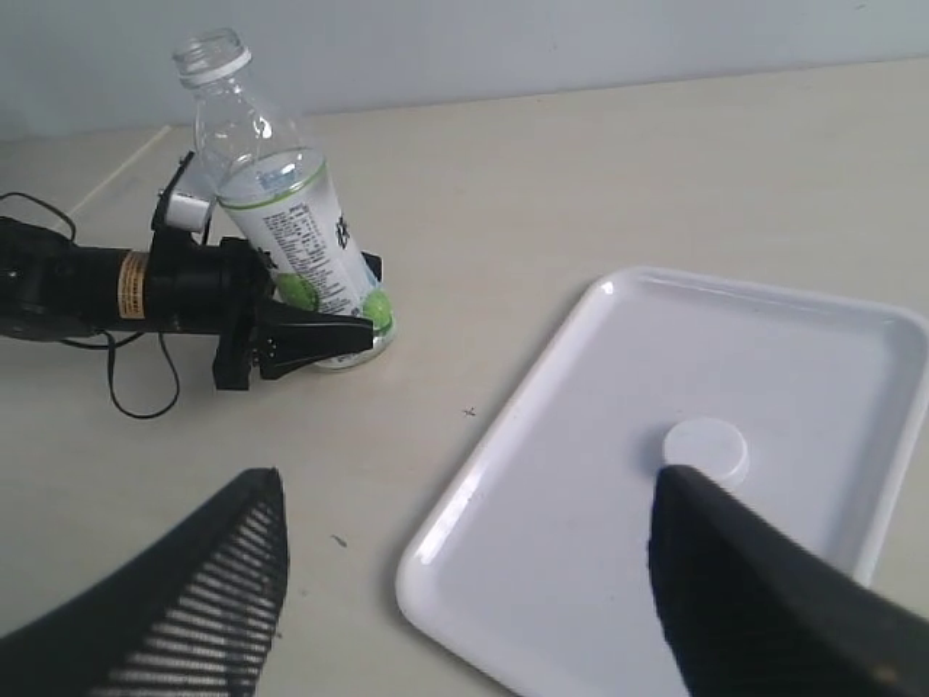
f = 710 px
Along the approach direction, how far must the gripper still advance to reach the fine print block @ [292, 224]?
30.6 centimetres
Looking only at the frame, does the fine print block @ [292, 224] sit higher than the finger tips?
yes
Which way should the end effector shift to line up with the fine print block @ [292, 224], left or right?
left
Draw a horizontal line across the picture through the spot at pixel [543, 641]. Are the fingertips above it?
yes
